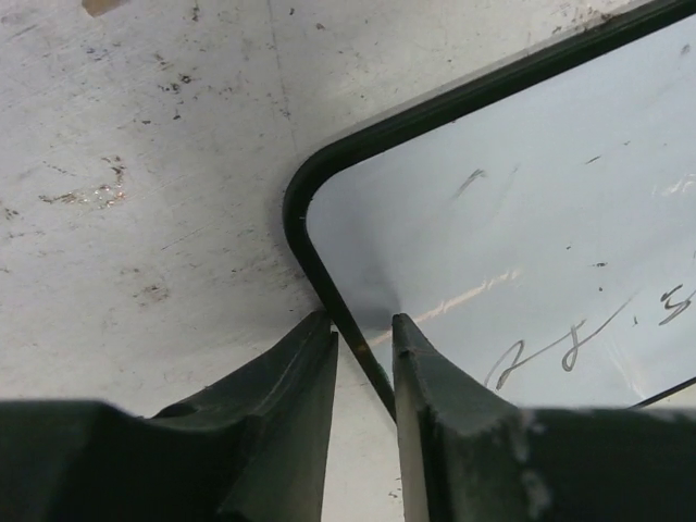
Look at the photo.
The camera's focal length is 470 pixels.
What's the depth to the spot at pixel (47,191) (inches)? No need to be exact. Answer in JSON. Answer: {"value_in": 4}
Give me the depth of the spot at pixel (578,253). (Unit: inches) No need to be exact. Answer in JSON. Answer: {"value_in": 6}
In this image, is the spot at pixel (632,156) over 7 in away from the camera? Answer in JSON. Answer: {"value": false}
